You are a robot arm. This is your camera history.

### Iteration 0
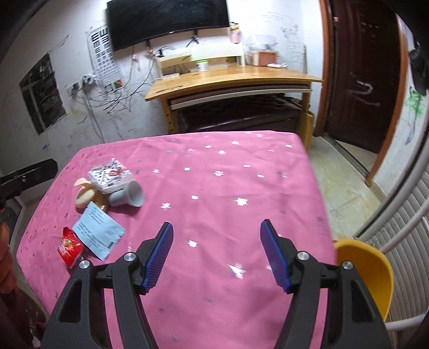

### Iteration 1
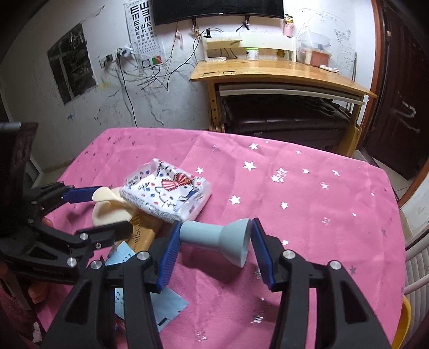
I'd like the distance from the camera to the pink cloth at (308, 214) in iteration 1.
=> 137 millimetres
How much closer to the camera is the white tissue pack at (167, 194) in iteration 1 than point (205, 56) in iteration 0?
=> 926 millimetres
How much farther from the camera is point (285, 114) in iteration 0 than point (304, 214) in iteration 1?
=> 867 millimetres
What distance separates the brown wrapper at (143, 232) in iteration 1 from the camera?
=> 131 millimetres
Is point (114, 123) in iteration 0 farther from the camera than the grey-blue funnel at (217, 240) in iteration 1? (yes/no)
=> yes
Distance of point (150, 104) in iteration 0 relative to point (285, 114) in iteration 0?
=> 1114 millimetres
